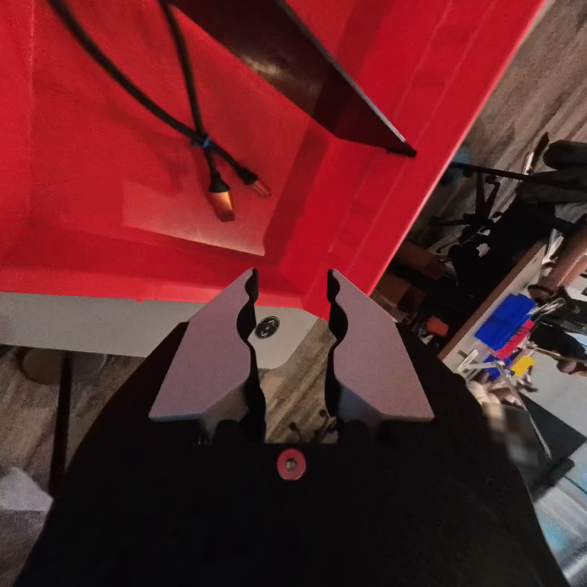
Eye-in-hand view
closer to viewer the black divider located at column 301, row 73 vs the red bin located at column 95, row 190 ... black divider
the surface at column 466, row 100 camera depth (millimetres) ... 153
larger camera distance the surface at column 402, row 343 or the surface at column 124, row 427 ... surface at column 402, row 343
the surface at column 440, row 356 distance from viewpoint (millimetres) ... 1191
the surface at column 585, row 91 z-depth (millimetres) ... 1950
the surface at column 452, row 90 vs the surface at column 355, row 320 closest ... surface at column 355, row 320
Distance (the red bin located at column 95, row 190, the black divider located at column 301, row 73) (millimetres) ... 138
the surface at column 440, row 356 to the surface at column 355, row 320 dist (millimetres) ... 1326
